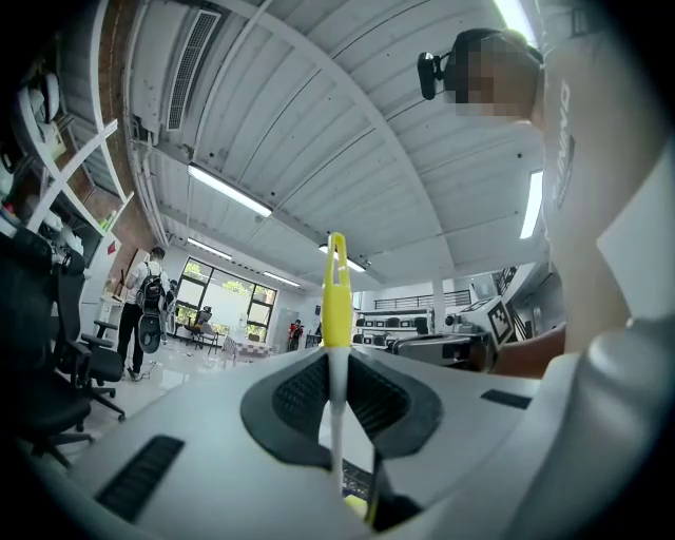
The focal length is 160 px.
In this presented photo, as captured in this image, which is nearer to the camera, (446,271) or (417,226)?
(417,226)

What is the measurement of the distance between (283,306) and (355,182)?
4.952m

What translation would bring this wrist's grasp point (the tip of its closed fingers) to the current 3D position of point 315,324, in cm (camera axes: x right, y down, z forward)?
(-83.2, 223.5, 615.0)

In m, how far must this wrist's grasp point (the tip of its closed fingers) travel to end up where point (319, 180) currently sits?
2.148

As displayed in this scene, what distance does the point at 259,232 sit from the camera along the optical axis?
3074 millimetres

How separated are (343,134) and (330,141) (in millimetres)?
158

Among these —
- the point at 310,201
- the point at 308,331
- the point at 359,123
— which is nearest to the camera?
the point at 359,123

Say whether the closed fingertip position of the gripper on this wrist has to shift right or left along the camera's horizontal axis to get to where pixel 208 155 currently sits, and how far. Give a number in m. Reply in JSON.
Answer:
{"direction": "left", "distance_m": 1.712}

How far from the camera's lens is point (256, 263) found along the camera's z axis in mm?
4134

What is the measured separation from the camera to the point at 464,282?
6.840 m

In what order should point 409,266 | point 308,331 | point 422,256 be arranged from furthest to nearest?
1. point 308,331
2. point 409,266
3. point 422,256

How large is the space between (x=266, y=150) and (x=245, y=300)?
4.995 meters

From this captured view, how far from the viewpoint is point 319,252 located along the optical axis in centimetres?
355.0

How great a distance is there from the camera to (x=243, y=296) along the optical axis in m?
5.093

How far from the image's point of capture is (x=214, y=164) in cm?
163.6

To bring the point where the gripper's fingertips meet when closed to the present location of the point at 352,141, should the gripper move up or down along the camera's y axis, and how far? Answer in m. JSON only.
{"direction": "up", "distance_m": 1.361}

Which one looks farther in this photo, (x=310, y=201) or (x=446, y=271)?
(x=446, y=271)

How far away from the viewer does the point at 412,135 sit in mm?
1199

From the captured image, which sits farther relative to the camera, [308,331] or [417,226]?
[308,331]

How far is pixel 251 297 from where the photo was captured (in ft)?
17.187

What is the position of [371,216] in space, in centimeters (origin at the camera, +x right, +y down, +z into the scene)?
(55.3, -80.4, 236.6)

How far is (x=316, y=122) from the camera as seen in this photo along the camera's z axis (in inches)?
48.29

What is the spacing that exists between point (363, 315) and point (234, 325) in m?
4.273

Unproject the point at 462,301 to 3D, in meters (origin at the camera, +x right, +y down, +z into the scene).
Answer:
(6.395, 1.659, 6.726)

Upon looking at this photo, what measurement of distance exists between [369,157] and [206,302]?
19.045ft

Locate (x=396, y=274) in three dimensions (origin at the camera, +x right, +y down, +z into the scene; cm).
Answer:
(160.6, 16.9, 410.1)

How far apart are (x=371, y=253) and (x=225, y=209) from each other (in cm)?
303.7
